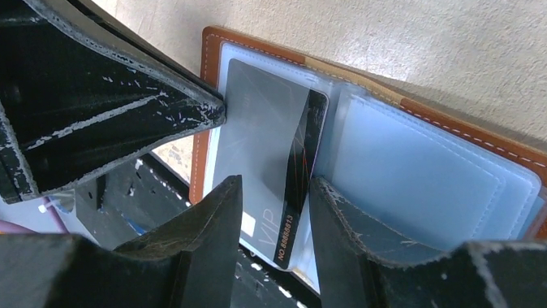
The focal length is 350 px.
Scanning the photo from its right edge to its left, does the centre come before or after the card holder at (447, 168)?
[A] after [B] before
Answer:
A
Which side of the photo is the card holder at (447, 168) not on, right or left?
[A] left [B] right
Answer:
A
